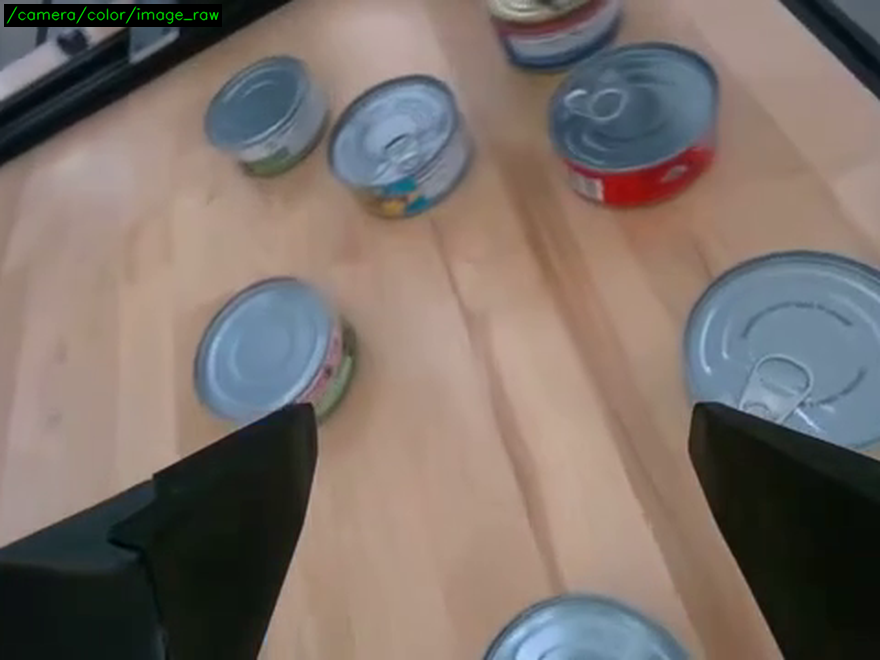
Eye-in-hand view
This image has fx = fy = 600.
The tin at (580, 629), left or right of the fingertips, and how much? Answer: right: 1.4 inches
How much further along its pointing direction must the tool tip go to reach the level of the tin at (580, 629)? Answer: approx. 2.6 inches
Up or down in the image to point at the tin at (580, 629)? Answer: down
